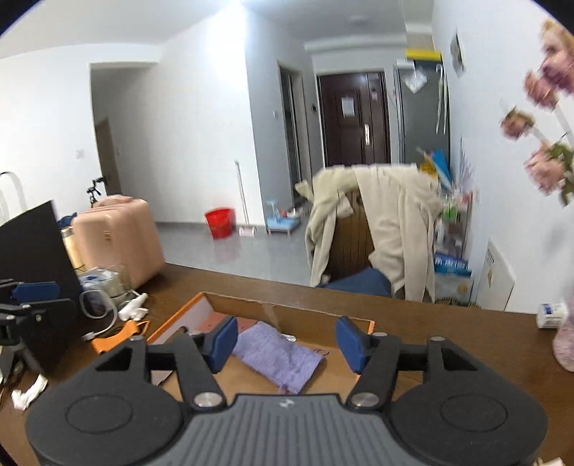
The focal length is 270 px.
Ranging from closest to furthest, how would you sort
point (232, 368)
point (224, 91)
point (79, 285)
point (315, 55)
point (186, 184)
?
point (232, 368) → point (79, 285) → point (224, 91) → point (186, 184) → point (315, 55)

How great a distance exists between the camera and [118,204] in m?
0.598

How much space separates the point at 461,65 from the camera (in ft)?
3.790

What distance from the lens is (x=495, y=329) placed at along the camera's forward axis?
38.7 centimetres

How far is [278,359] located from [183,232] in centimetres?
333.7

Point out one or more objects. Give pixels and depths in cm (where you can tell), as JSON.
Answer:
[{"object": "black screen", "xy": [32, 244]}, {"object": "box", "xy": [287, 311], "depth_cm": 44.0}, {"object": "purple cloth", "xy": [280, 355], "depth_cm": 39.1}]

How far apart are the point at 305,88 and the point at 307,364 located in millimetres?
4276

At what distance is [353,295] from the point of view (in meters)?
0.561

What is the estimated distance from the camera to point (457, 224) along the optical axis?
62.22 inches

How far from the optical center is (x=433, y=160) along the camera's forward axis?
2.169 meters

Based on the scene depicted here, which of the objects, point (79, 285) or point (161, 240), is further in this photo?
point (161, 240)

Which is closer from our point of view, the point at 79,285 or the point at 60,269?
the point at 60,269

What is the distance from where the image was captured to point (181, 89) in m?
2.539

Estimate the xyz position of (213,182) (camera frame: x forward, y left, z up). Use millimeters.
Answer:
(2984, 888, 906)

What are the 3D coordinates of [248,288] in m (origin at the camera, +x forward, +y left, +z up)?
(0.632, 0.096, -0.069)

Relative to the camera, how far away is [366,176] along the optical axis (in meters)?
0.946

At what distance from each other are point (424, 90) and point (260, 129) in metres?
1.790

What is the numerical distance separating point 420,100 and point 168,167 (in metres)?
3.132
